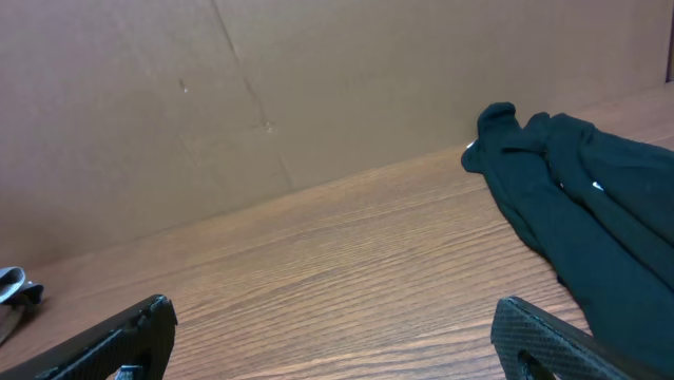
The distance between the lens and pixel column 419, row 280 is 35 cm.
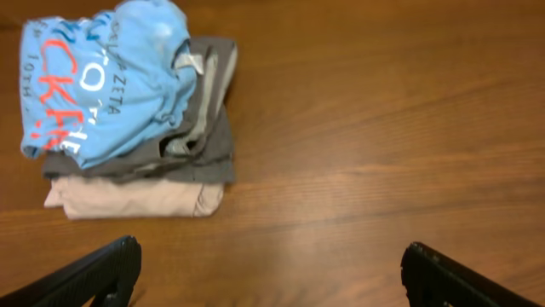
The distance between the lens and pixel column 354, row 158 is 44 cm.
